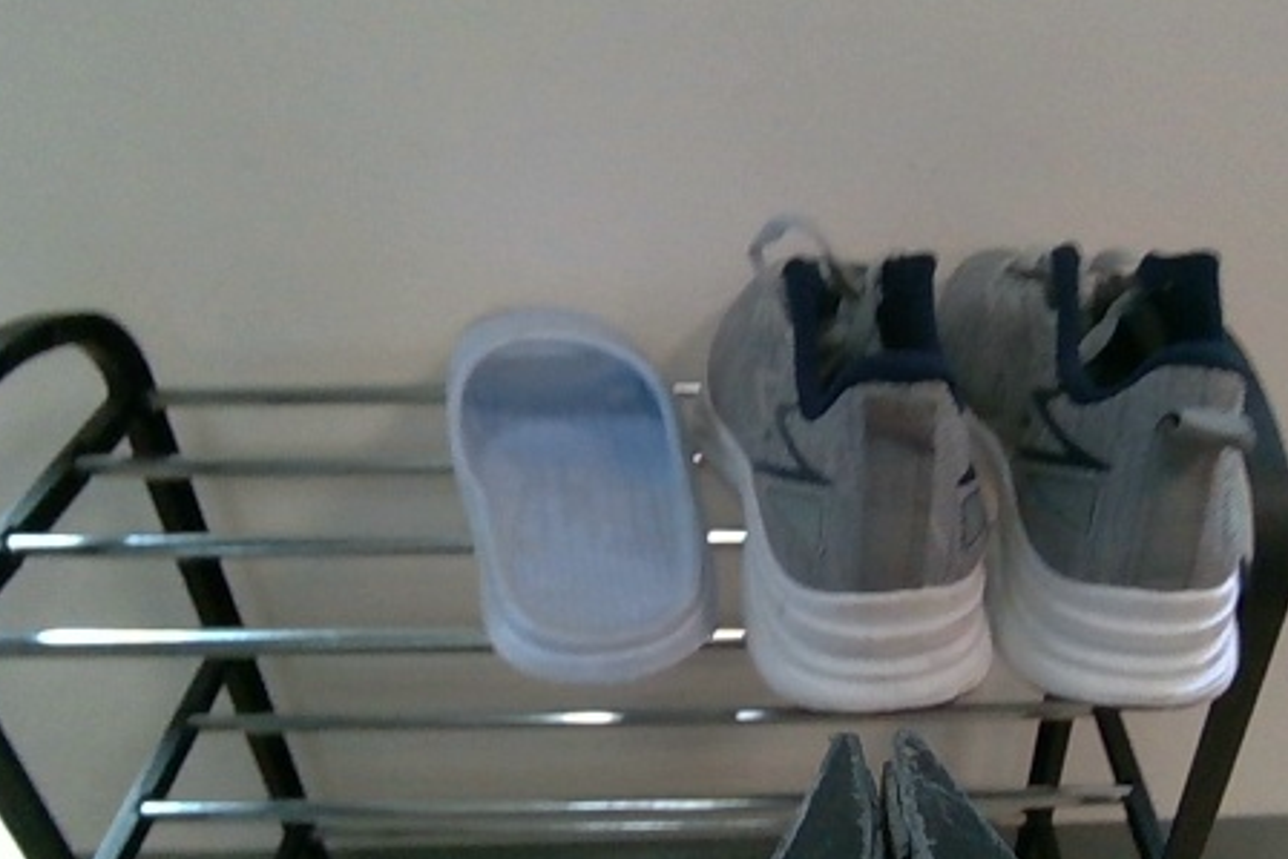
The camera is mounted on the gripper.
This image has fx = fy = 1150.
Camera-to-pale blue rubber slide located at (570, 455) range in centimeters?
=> 45.6 cm
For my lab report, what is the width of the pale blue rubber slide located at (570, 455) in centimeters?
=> 8.5 cm
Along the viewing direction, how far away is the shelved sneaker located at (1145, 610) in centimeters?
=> 32.8 cm
